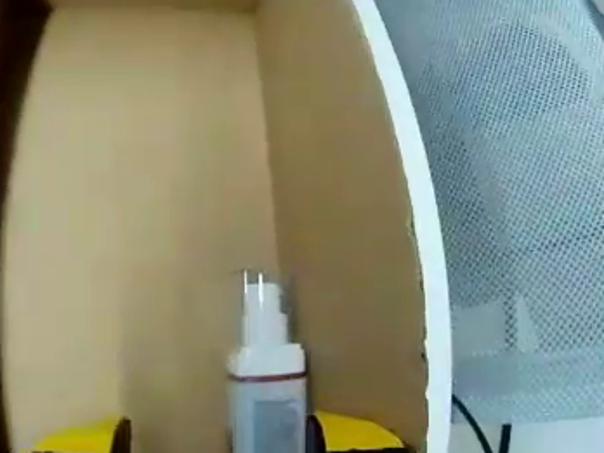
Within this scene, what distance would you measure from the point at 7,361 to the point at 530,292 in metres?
0.29

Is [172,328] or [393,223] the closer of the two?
[393,223]

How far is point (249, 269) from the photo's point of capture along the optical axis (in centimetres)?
15.8

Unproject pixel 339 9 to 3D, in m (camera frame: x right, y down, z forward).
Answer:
(0.017, -0.077, 0.115)

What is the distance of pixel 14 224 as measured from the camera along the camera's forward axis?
119 mm

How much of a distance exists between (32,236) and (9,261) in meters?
0.01

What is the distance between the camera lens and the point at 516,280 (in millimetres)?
217

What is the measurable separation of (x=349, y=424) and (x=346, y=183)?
0.07m

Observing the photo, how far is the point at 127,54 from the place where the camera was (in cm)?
16.4

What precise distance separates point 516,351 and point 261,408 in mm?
174

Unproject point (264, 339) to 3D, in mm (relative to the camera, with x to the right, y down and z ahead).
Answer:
(-13, 40, 127)

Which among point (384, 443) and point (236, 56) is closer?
point (384, 443)

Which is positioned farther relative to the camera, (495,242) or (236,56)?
(495,242)

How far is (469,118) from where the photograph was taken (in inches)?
10.06

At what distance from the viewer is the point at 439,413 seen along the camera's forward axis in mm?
80

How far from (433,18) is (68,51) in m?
0.27

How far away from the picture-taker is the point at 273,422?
0.382 ft

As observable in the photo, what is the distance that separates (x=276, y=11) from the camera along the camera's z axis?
0.17 metres

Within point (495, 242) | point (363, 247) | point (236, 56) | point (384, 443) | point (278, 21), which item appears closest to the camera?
point (384, 443)

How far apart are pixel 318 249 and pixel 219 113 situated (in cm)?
8.9

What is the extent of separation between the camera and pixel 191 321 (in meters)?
0.14

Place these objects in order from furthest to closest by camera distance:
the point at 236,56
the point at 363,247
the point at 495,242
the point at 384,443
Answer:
the point at 495,242
the point at 236,56
the point at 363,247
the point at 384,443

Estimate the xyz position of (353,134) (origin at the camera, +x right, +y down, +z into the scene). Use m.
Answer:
(0.017, -0.029, 0.113)
